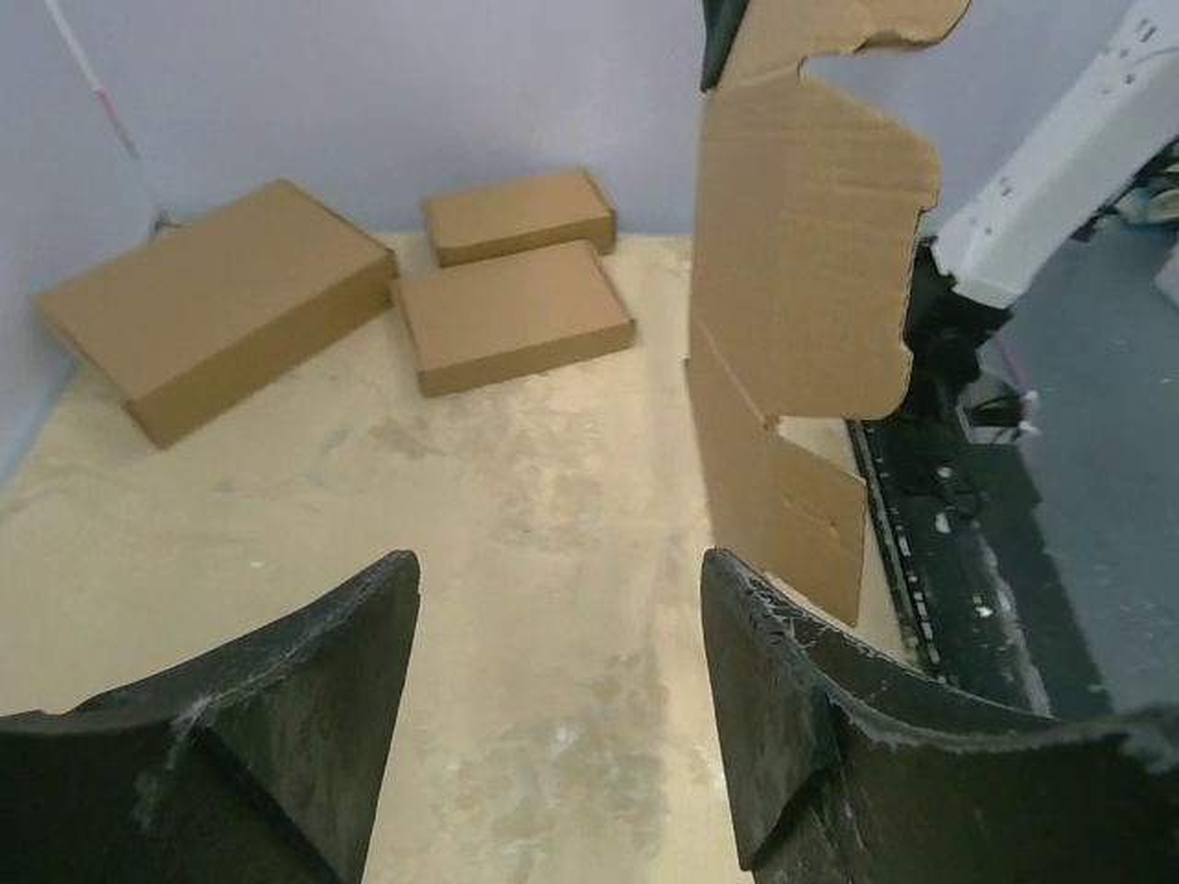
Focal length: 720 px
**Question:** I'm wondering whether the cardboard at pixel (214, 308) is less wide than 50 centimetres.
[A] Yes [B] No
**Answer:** A

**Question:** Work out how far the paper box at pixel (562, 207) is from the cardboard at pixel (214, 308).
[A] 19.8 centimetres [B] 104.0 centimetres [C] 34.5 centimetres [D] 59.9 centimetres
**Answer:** C

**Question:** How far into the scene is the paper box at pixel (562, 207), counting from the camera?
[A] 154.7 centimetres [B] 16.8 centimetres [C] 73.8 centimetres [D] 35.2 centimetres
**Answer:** C

